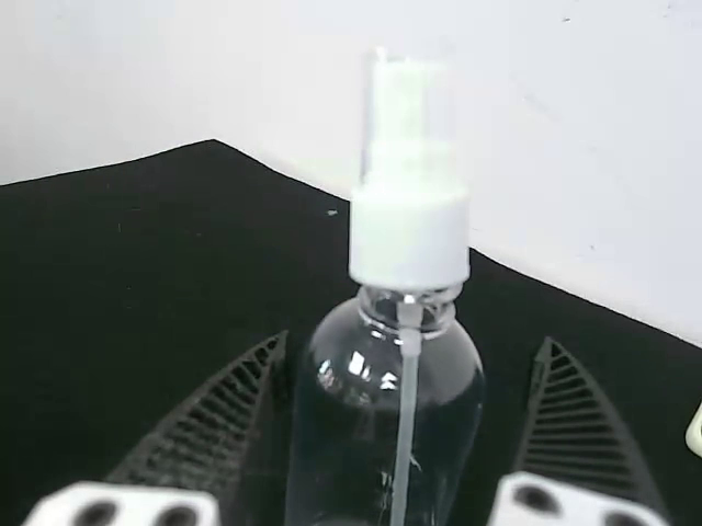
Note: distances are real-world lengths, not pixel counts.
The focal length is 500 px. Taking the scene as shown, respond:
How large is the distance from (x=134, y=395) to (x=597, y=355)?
0.785 ft

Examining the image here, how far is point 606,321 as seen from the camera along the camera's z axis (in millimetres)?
304

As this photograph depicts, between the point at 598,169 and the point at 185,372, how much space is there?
0.273 m

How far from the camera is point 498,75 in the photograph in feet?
1.083

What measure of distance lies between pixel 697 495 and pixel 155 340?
0.253 m

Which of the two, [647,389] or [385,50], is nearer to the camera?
[647,389]

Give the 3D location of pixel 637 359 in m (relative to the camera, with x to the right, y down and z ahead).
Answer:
(0.162, 0.056, 0.277)

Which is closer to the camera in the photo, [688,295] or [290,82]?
[688,295]

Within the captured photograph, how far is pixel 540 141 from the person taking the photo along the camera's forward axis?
1.092 ft

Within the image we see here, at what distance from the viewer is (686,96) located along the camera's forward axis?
0.897 feet

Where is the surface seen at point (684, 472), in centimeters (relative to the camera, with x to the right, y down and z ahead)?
(14.7, 9.3, 21.5)

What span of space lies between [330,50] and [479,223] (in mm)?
177

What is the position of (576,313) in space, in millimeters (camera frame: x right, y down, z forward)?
(143, 34, 309)

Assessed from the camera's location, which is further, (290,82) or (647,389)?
(290,82)

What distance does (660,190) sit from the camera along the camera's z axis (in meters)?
0.299

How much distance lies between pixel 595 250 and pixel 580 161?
0.061 m

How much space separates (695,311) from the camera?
306 mm

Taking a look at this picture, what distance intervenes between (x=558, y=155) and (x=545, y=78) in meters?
0.050

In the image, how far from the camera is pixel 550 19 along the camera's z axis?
29.9 centimetres

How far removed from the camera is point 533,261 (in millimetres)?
365

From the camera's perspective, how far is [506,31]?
0.316 m
